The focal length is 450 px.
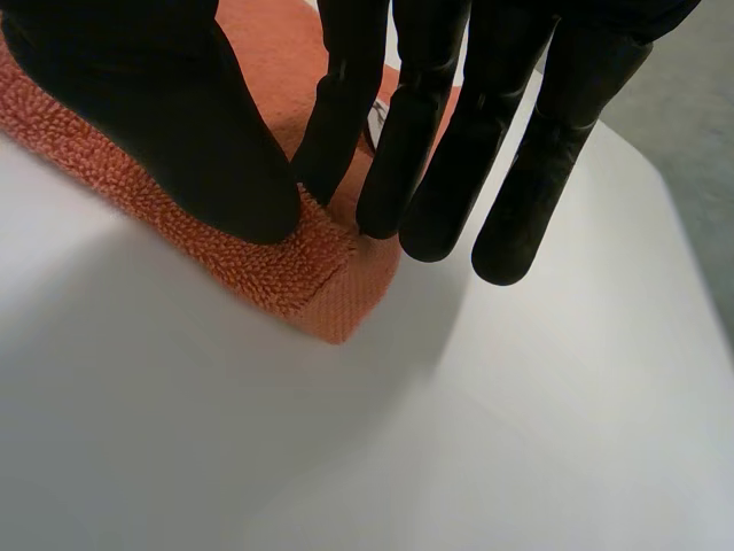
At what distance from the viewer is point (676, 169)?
0.571 meters

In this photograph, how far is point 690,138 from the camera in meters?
0.548

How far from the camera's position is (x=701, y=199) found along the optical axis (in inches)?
22.80

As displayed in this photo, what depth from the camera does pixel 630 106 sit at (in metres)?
0.553

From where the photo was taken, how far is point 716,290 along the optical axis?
0.634 meters

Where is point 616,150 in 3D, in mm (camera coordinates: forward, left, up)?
(501, -283, 135)

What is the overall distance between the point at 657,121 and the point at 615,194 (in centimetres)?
24.9

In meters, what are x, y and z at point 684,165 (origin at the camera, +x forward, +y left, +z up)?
(0.566, -0.406, 0.134)

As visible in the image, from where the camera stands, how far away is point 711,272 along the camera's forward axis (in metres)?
0.623

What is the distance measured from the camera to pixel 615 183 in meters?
0.409

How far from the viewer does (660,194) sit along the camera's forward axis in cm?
47.4

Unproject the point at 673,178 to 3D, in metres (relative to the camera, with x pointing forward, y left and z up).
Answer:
(0.578, -0.401, 0.120)

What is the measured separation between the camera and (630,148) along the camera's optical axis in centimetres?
55.0
